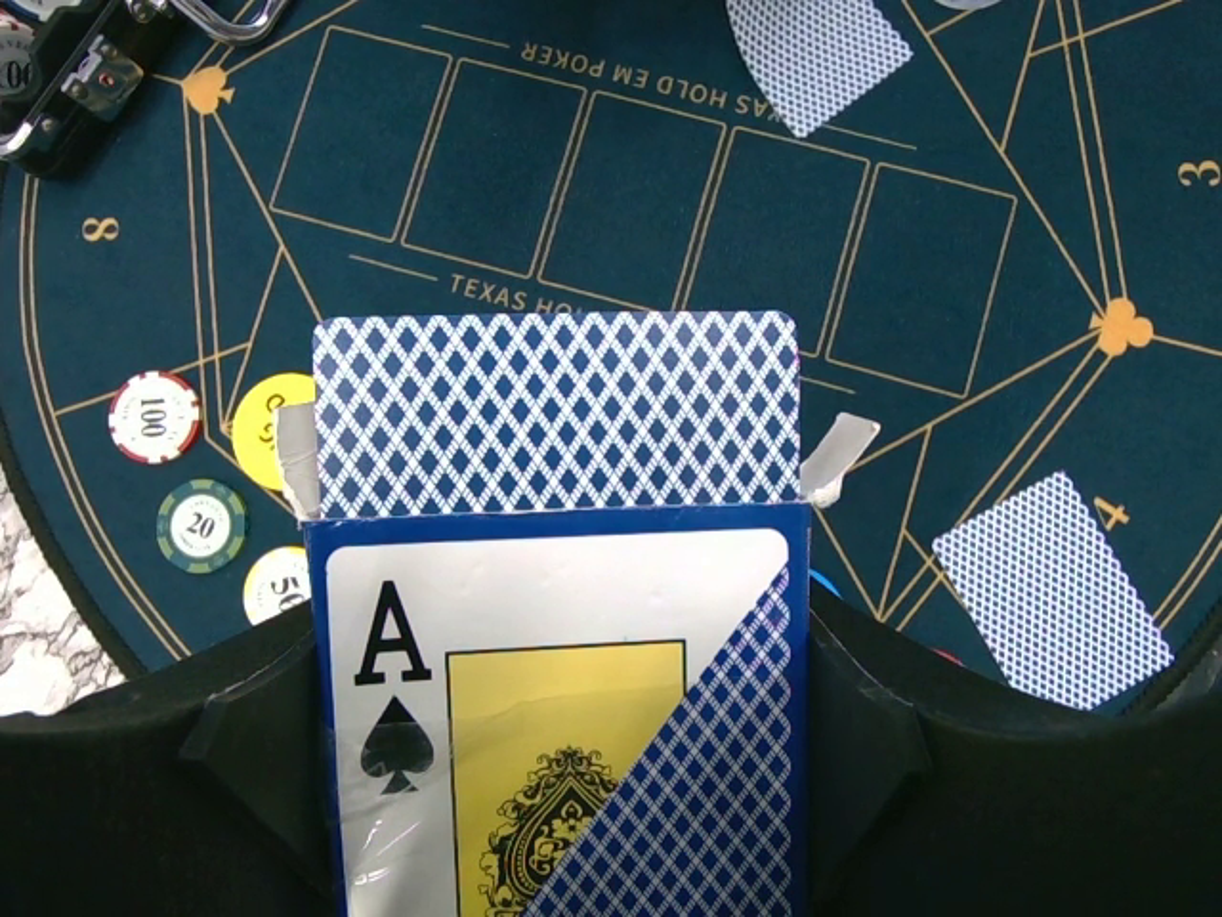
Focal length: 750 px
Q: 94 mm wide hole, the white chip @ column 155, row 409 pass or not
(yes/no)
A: yes
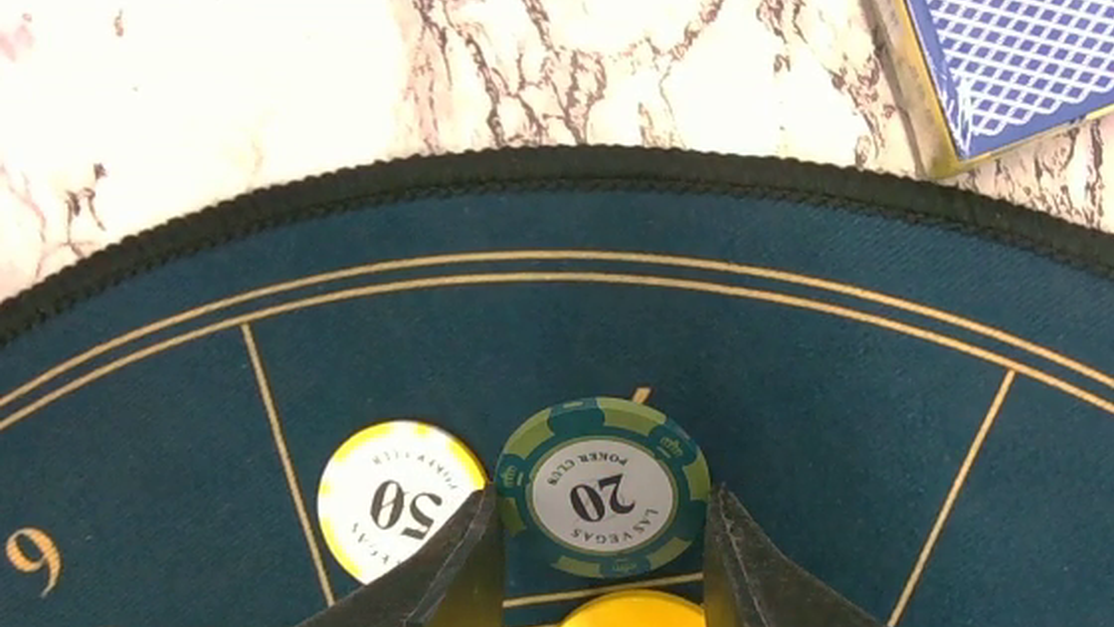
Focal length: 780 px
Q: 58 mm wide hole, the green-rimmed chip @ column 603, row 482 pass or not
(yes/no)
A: yes
